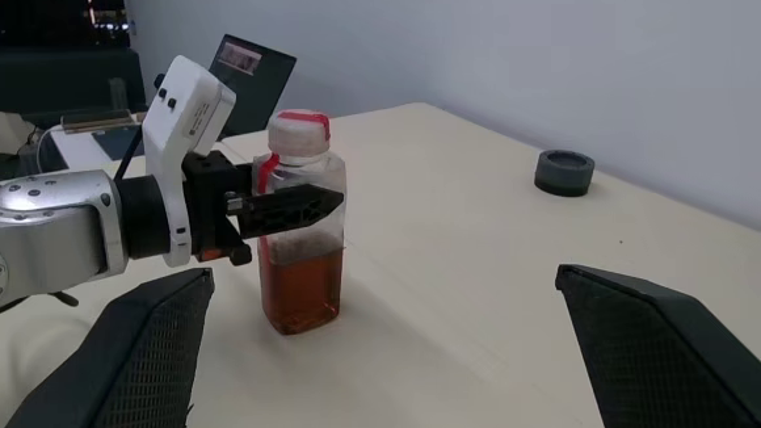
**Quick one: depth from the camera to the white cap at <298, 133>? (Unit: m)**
Roughly 0.295 m.

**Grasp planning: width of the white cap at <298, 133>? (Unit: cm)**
Roughly 3.5 cm.

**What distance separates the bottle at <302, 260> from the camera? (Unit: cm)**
Roughly 34.6 cm.

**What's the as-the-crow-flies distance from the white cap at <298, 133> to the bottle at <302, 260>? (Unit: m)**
Roughly 0.092 m.

